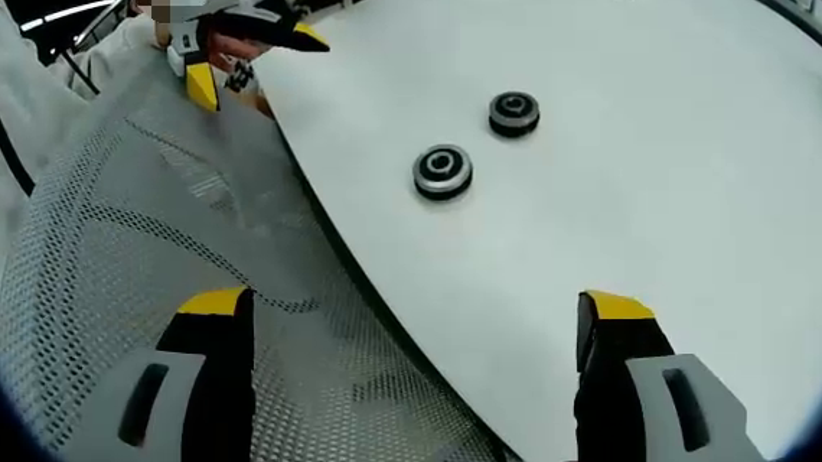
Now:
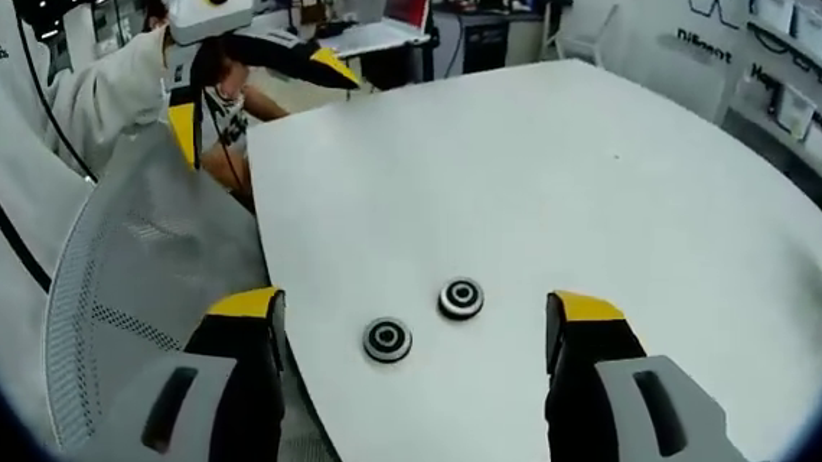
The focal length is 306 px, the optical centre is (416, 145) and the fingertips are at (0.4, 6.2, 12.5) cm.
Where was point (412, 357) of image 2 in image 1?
[473, 187]
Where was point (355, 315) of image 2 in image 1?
[398, 158]
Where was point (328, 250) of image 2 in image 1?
[355, 112]
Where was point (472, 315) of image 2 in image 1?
[529, 127]
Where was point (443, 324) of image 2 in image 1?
[498, 142]
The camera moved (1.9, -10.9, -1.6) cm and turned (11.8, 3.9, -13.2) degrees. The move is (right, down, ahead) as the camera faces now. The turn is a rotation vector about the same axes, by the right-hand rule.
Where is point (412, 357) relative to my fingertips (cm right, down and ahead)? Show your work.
Same point in image 1: (473, 187)
Lens distortion: too large to triangulate
Depth ≈ 22.7 cm
Right of the camera ≈ -0.4 cm
Down from the camera ≈ 18.9 cm
Offset = (right, down, depth) - fingertips = (-0.4, 18.9, 22.7) - (0.4, 6.2, 12.5) = (-0.8, 12.7, 10.2) cm
Between the fingers? no
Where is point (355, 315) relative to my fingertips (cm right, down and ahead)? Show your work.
Same point in image 1: (398, 158)
Lens distortion: too large to triangulate
Depth ≈ 26.3 cm
Right of the camera ≈ -6.0 cm
Down from the camera ≈ 16.6 cm
Offset = (right, down, depth) - fingertips = (-6.0, 16.6, 26.3) - (0.4, 6.2, 12.5) = (-6.4, 10.4, 13.8) cm
Between the fingers? no
